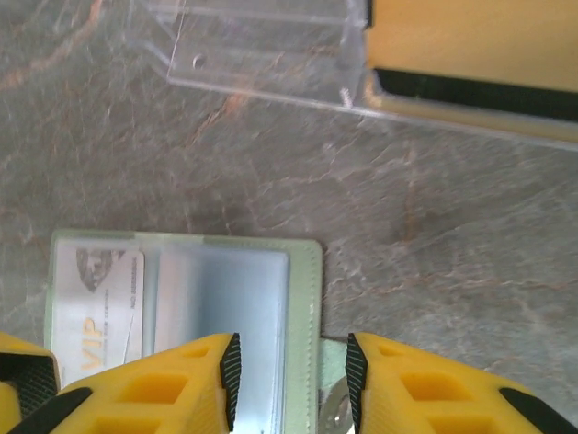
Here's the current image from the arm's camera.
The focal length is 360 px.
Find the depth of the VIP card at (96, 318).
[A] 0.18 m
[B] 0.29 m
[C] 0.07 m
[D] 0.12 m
[A] 0.18 m
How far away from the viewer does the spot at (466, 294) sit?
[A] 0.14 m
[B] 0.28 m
[A] 0.14 m
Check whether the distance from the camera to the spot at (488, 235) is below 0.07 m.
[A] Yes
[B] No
[B] No
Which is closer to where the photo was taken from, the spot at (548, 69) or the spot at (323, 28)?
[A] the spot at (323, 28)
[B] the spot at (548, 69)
[B] the spot at (548, 69)
